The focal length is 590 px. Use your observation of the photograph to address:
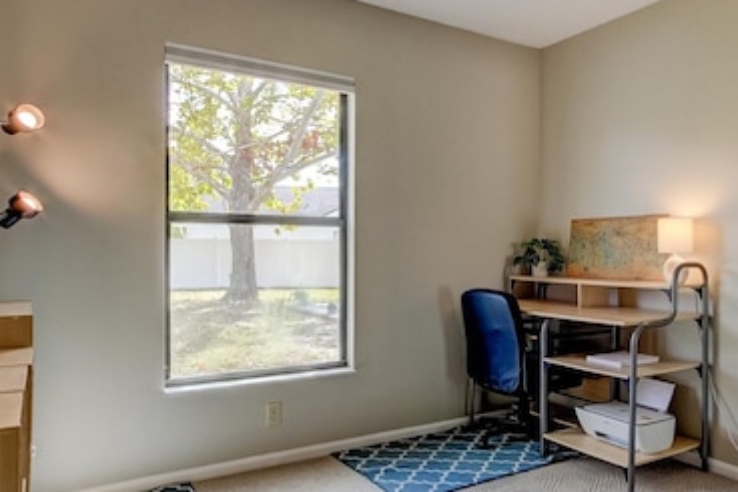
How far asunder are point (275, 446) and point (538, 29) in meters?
3.04

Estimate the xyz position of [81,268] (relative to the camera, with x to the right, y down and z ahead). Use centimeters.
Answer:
(-127, 10, 294)

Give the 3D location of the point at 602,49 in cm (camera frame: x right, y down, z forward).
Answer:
(152, -127, 364)

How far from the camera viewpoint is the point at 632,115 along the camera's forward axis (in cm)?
342

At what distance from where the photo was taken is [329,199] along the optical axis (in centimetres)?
359

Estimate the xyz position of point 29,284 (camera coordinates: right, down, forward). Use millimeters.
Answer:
(-1444, 167, 2864)

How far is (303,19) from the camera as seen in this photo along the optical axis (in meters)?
3.42

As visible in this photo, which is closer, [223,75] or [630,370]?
[630,370]

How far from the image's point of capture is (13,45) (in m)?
2.86

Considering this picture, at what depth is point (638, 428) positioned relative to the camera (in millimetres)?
2752

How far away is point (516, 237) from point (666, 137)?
1.26 m

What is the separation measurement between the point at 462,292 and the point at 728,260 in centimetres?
165

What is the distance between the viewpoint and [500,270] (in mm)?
4053

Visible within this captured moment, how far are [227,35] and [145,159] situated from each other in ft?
2.54

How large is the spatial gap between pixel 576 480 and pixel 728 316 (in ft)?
3.86

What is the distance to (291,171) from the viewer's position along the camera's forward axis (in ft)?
11.5

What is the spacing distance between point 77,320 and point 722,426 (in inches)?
127

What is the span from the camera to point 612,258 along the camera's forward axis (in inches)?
136

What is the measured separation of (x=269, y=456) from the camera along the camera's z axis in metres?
3.30
